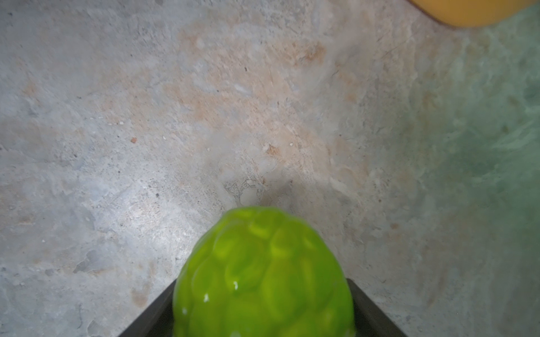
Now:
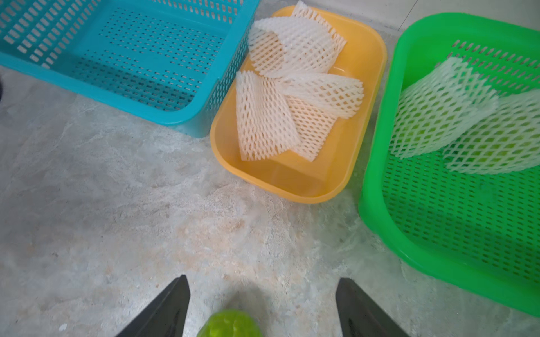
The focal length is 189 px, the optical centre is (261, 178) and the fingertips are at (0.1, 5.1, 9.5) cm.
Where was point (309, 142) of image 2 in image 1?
out of view
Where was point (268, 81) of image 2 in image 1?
out of view
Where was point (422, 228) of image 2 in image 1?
out of view
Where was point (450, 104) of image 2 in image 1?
out of view
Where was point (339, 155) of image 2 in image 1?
out of view
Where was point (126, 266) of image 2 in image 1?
[67, 88]
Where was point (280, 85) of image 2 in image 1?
out of view
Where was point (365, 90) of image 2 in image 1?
out of view
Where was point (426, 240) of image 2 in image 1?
out of view
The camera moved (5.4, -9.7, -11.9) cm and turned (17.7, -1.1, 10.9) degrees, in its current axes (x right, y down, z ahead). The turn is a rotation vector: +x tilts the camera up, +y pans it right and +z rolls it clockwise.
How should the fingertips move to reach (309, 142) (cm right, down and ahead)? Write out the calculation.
In image 1: out of view, so can't triangulate
Depth ≈ 26.0 cm
Right of the camera ≈ 6.6 cm
Down from the camera ≈ -4.6 cm
From the fingertips = (right, down, depth) - fingertips = (6.6, -4.6, 26.0) - (0.1, 5.1, 9.5) = (6.5, -9.7, 16.5) cm
If I closed now, would that point be between the fingertips? no
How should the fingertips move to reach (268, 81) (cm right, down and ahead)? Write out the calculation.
In image 1: out of view, so can't triangulate
Depth ≈ 24.2 cm
Right of the camera ≈ 0.9 cm
Down from the camera ≈ -11.6 cm
From the fingertips = (right, down, depth) - fingertips = (0.9, -11.6, 24.2) - (0.1, 5.1, 9.5) = (0.8, -16.7, 14.7) cm
If I closed now, would that point be between the fingertips? no
